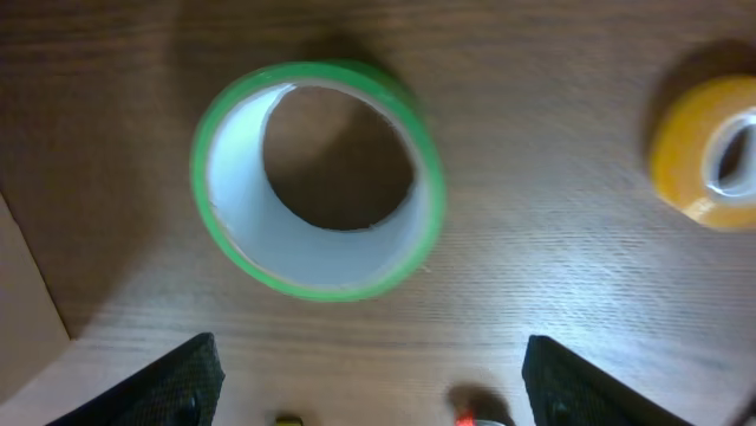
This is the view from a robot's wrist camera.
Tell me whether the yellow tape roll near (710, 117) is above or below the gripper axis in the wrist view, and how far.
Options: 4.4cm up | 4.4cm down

4.4cm up

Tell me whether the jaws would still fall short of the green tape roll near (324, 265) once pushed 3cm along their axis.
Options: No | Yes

Yes

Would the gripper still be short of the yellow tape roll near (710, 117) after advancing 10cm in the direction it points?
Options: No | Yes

No

